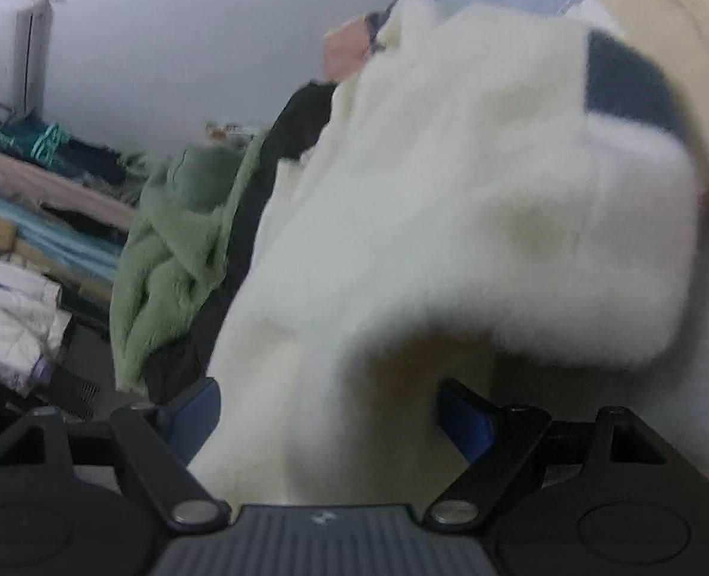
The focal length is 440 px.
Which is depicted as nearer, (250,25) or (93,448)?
(93,448)

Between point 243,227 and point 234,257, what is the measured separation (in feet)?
0.16

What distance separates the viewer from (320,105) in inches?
24.48

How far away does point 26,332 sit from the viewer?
117.4 cm

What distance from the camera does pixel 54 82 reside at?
5.633 feet

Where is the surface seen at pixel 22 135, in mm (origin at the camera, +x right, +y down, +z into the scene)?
(-1597, -734, 1619)

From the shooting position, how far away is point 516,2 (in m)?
0.29

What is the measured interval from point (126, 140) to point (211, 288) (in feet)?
5.99

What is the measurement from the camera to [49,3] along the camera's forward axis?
4.414ft

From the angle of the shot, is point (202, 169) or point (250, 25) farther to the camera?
point (250, 25)

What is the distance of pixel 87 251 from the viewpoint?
1.53m

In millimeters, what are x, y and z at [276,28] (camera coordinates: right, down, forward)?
(-295, -1020, 1519)

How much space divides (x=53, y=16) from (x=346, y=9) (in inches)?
53.67

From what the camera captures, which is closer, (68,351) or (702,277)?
(702,277)

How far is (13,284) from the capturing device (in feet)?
3.87

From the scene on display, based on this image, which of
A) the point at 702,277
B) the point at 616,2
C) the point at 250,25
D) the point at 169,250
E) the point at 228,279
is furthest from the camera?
the point at 250,25

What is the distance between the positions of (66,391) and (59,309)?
62.6 centimetres

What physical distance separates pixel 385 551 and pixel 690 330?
0.455ft

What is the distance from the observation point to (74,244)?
59.56 inches

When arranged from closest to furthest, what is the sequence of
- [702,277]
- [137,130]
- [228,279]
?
[702,277], [228,279], [137,130]

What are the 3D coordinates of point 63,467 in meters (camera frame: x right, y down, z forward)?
(-0.048, 0.031, 0.058)

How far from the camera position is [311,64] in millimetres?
1651

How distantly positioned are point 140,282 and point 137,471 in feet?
2.59
